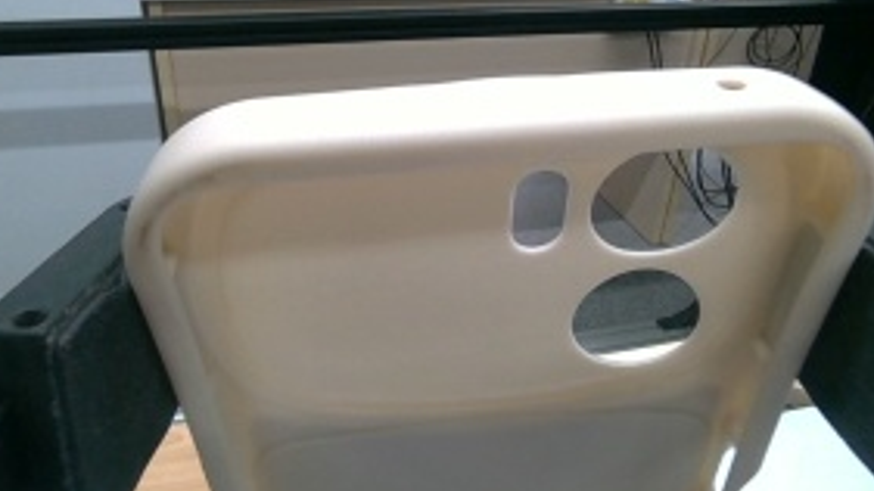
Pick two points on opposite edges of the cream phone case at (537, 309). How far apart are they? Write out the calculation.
True size ≈ 8.0 cm
Edge pixels: (141, 309), (828, 309)
Size in the image = 828 − 141 = 687 px
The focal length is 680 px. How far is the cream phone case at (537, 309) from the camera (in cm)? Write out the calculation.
Depth = focal length × true size ÷ size in the image = 680 × 8.0 ÷ 687 = 7.9 cm
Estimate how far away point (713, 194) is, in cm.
181.9
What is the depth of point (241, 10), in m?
1.23
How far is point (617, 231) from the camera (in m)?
1.88
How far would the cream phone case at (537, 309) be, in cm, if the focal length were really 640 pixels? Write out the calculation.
Depth = focal length × true size ÷ size in the image = 640 × 8.0 ÷ 687 = 7.5 cm
